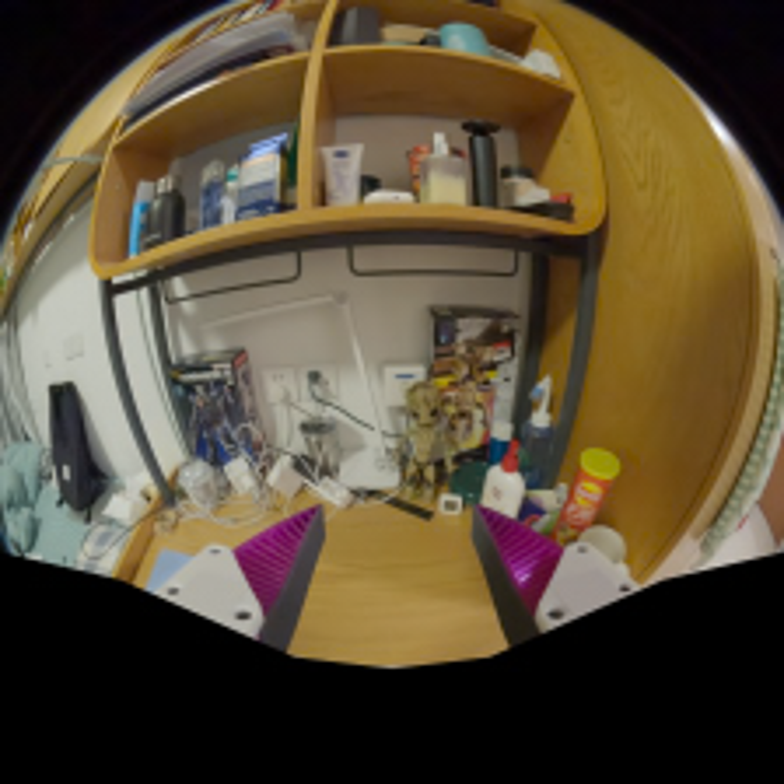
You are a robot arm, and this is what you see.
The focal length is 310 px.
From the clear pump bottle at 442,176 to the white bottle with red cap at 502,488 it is 473 mm.
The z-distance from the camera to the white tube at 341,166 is 332 mm.
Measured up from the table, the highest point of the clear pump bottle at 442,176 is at 643 mm.
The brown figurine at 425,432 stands 218 mm high.
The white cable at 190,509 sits 561 mm from the camera.
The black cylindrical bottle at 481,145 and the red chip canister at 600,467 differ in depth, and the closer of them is the black cylindrical bottle.
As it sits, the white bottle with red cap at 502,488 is 187 mm tall.
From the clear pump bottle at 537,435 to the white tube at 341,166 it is 581 mm.
